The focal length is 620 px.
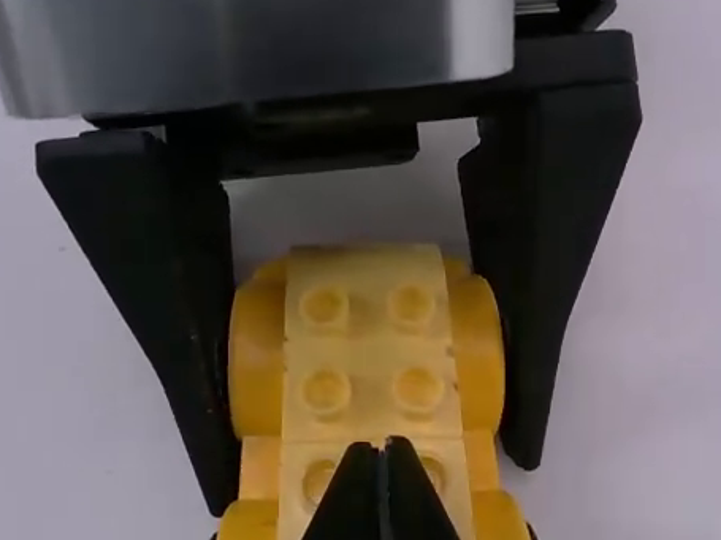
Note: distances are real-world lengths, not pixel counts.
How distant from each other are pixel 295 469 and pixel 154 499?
53mm

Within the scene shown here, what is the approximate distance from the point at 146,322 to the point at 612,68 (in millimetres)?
90

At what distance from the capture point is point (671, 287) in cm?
16.7

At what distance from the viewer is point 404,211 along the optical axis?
17.9 cm

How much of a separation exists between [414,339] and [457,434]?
19 millimetres

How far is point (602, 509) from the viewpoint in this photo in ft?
0.455

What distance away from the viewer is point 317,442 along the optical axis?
0.350ft

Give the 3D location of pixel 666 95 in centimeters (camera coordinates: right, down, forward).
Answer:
(10.3, -5.9, 20.4)

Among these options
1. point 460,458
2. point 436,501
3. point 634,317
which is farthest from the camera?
point 634,317

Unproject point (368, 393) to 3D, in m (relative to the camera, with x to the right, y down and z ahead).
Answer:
(0.001, 0.022, 0.111)

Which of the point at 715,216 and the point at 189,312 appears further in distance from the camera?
the point at 715,216

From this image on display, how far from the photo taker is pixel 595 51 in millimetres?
100

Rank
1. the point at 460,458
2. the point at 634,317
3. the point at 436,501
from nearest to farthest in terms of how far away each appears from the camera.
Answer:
1. the point at 436,501
2. the point at 460,458
3. the point at 634,317

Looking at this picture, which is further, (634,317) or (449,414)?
(634,317)

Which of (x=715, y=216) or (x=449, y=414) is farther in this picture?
(x=715, y=216)

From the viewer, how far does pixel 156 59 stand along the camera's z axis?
6.6 cm

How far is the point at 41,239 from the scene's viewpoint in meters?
0.173

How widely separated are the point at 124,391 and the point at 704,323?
148mm

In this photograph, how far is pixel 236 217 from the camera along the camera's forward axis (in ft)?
0.582

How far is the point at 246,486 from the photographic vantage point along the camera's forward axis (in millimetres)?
113

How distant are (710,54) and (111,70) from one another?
219mm

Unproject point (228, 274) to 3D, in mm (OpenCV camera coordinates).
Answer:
(-30, 1, 144)

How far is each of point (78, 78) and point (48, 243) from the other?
121mm
